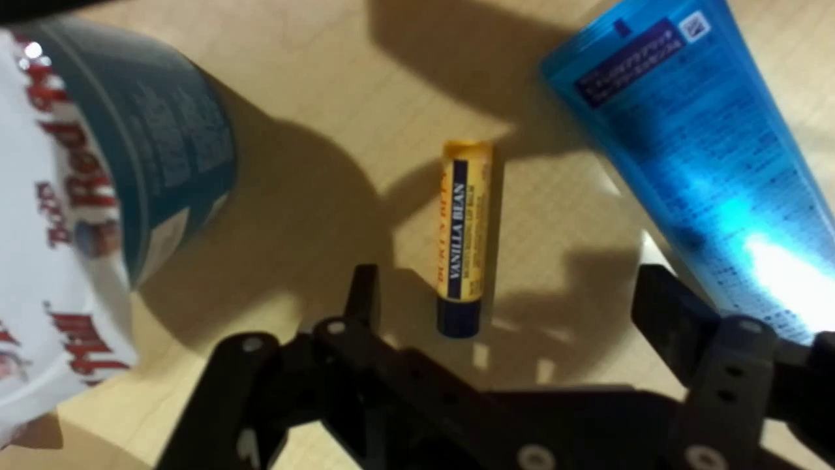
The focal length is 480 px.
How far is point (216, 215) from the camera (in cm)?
17.0
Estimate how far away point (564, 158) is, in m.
0.160
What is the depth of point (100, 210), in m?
0.084
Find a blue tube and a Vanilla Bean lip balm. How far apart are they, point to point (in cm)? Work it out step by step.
Blue tube: at (704, 159), depth: about 14.1 cm
Vanilla Bean lip balm: at (460, 235), depth: about 15.3 cm
Difference across the image: about 7.4 cm
Depth difference = 15.3 - 14.1 = 1.2 cm
Straight-line distance = sqrt(difference across the image^2 + depth difference^2) = sqrt(7.4^2 + 1.2^2) = 7.5 cm
